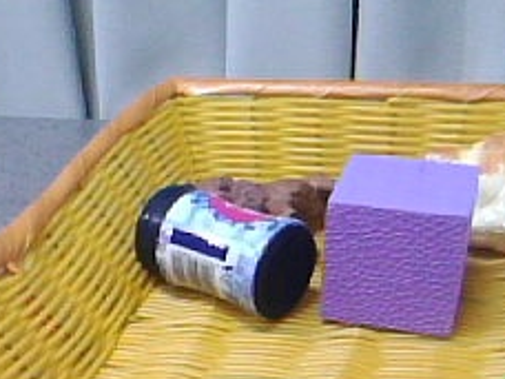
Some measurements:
Taking the yellow basket seen at <36, 375> as the fixed target, in which direction, right or left, must the purple block seen at <402, 211> travel within the frame?
A: left B: right
-> A
Compared to the yellow basket seen at <36, 375>, is the purple block seen at <402, 211> down or up on screen?
A: up B: down
-> A
Is the width of the purple block seen at <402, 211> larger than 10 centimetres?
A: No B: Yes
-> A
